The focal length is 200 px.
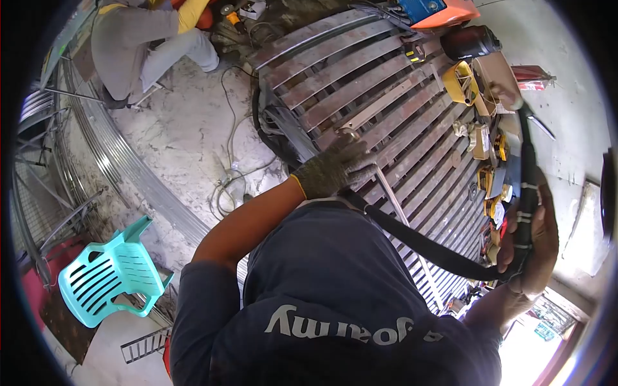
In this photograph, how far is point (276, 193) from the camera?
0.430 metres

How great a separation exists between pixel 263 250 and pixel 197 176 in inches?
45.47

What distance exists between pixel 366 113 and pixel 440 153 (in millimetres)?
386

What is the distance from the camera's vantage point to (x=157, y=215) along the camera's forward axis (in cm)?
119.2

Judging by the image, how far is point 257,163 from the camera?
1335 mm

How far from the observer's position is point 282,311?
0.229 m

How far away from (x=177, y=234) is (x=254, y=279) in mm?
1343

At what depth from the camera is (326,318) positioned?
23.0 centimetres

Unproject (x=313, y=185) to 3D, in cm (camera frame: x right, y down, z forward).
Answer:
(-0.1, -2.6, 43.4)

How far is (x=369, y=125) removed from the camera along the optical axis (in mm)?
555

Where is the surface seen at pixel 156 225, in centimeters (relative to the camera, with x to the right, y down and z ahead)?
(-124.1, 22.3, 118.0)

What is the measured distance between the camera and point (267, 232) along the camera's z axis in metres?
0.410

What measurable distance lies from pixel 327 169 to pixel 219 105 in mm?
1122

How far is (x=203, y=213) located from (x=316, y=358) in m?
1.400

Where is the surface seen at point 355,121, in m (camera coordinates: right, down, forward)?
(0.122, -0.222, 0.538)

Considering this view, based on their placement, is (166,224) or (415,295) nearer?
(415,295)

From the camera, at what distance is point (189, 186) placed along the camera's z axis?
1.236 m

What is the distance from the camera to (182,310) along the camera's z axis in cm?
20.9

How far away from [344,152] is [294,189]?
0.136 meters
